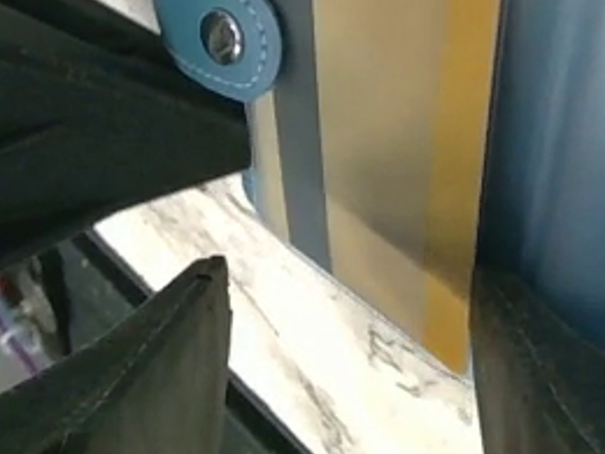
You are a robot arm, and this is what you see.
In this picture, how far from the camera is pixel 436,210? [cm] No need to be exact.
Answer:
~14 centimetres
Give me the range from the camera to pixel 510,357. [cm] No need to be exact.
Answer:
~10 centimetres
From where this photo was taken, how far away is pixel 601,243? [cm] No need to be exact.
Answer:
~12 centimetres
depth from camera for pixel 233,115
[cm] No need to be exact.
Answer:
~17 centimetres
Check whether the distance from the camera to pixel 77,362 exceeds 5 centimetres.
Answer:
yes
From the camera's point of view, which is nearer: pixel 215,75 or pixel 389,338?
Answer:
pixel 215,75
